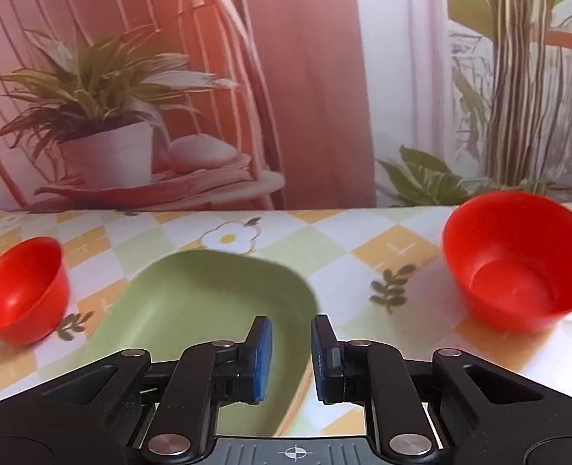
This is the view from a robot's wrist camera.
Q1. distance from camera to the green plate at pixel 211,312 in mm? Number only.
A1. 294

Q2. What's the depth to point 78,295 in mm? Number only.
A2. 360

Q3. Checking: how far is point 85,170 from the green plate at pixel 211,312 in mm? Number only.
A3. 348

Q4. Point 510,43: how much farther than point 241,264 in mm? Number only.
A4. 81

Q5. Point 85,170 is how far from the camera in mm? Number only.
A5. 519

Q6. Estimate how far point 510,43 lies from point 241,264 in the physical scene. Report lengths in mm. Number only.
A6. 361

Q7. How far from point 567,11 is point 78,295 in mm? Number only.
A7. 589

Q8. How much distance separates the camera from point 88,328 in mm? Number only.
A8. 324

